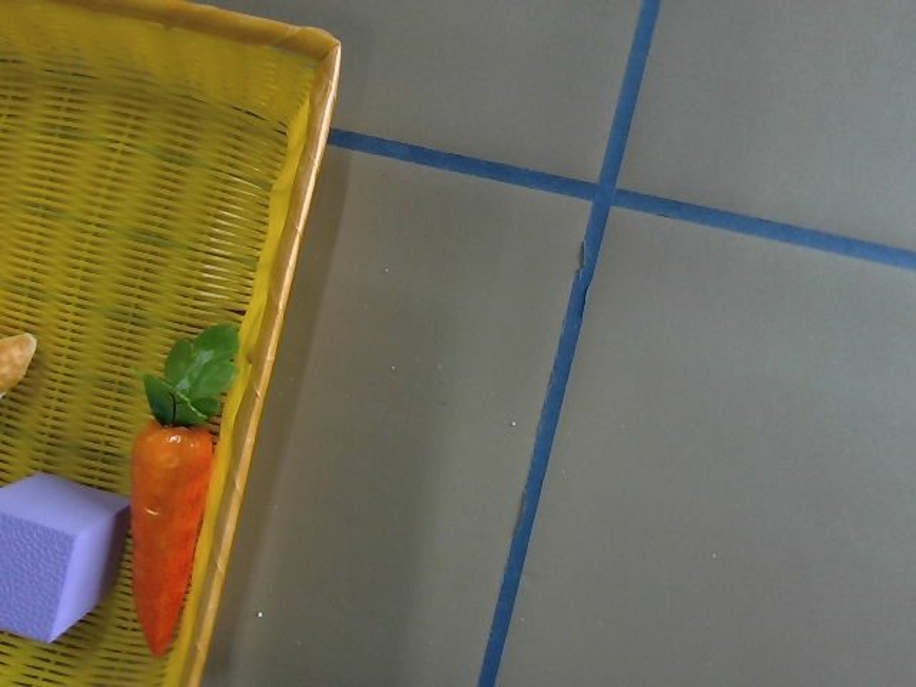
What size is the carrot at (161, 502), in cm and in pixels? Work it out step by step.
True span ≈ 16.3 cm
Edge pixels: (137, 612), (199, 335)
Span in pixels = sqrt((199 - 137)^2 + (612 - 335)^2) = 284 px
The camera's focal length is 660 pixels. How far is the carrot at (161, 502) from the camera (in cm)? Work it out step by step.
Depth = focal length * true span / span in pixels = 660 * 16.3 / 284 = 37.9 cm
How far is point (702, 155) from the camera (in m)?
0.369
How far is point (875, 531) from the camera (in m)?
0.372
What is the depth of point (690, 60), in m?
0.367
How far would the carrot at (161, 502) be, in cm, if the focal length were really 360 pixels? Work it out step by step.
Depth = focal length * true span / span in pixels = 360 * 16.3 / 284 = 20.7 cm
